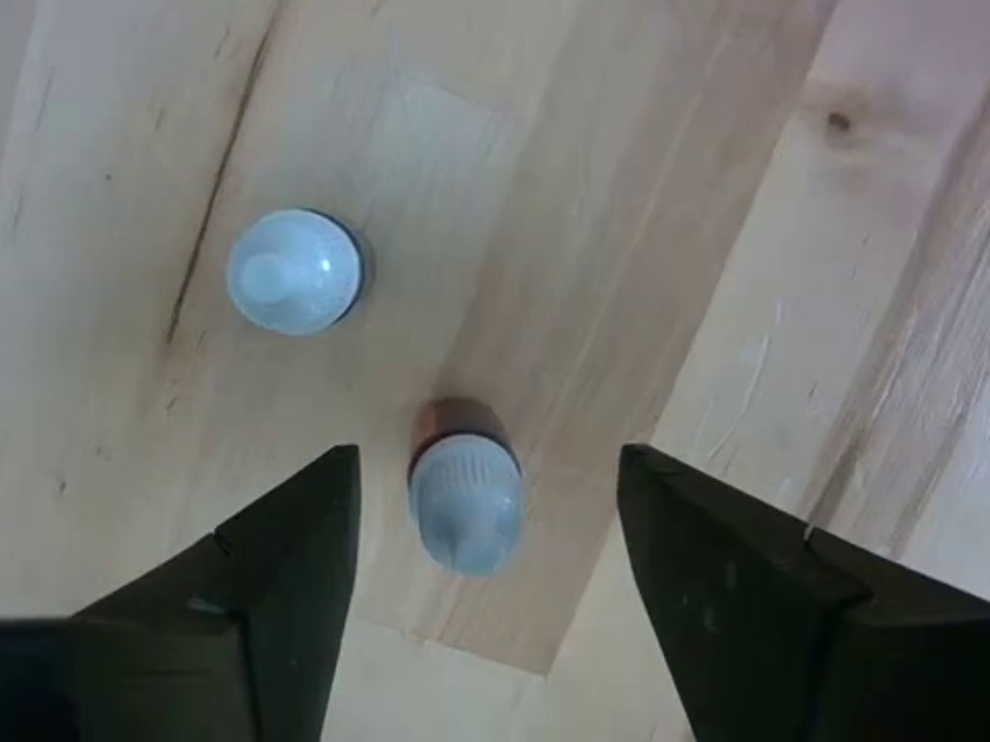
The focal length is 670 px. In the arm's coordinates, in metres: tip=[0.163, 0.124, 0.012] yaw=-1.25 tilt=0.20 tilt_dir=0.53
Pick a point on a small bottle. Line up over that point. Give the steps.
Small bottle: pixel (465, 475)
Spot straight below the gripper: (504, 482)
Gap right in the picture ~ -0.007 m
Gap up in the picture ~ 0.005 m
Picture right, in the arm's axes = (cos(yaw), sin(yaw)) = (cos(-1.25), sin(-1.25)) = (0.315, -0.949)
Picture up, in the arm's axes = (-sin(yaw), cos(yaw)) = (0.949, 0.315)
Move = gap right * picture right + gap up * picture up = -0.007 * (0.315, -0.949) + 0.005 * (0.949, 0.315) = (0.003, 0.008) m
New position = tip + move = (0.163, 0.124) + (0.003, 0.008) = (0.166, 0.132) m
Distance to move = sqrt(0.003**2 + 0.008**2) = 0.009 m
Lined up already (within 0.02 m)? 0.009 < 0.02, so yes
